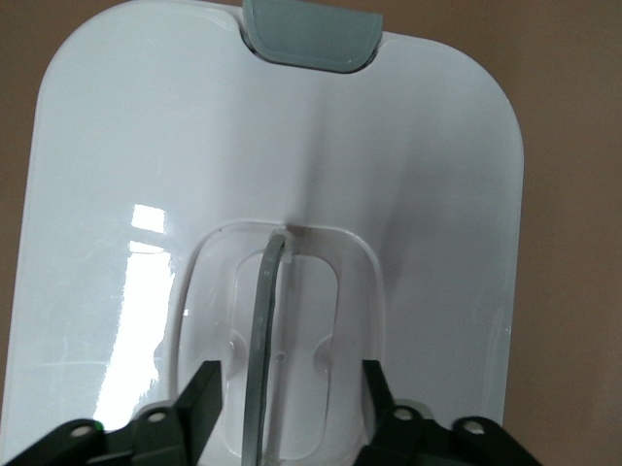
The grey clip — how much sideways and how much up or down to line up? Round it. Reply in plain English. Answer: The lateral and vertical move bringing the gripper in line with the grey clip is 0 cm right and 16 cm up.
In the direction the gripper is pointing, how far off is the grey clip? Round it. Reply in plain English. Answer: Projected onto the approach axis, the distance from the fingertips to the grey clip comes to 4 cm.
